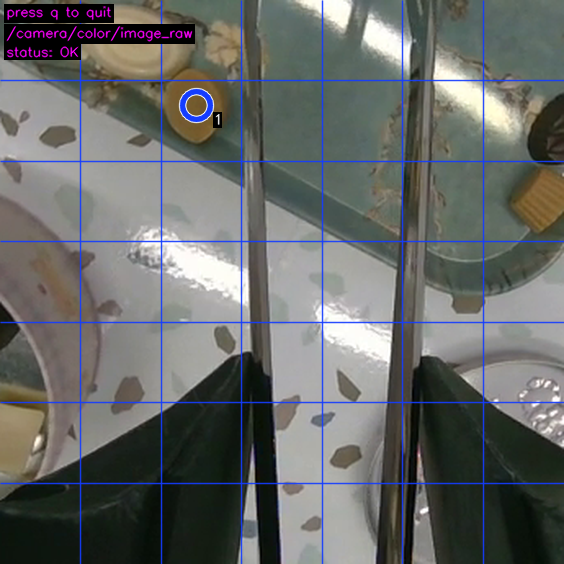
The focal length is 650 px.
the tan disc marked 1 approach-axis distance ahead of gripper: 5 inches
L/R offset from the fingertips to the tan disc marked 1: 2 inches to the left
